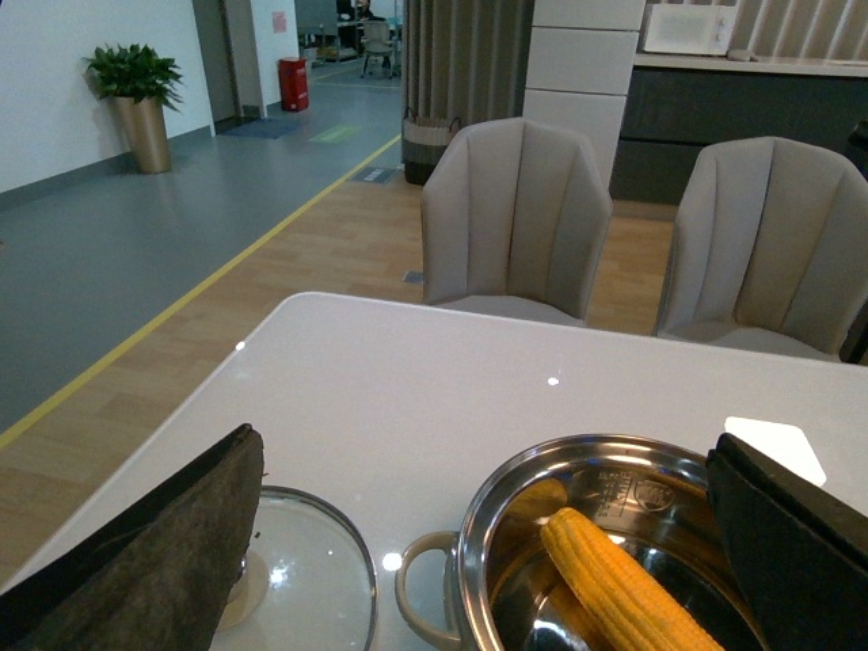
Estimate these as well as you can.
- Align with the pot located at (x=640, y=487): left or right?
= right
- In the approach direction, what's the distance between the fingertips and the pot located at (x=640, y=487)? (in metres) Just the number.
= 0.205
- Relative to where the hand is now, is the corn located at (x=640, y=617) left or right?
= right
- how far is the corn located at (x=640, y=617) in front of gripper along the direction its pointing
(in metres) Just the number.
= 0.120
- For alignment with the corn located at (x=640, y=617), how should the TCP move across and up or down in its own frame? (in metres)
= right by 0.119; down by 0.247
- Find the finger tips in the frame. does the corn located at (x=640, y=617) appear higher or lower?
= lower
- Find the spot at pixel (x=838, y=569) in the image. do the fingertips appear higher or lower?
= higher
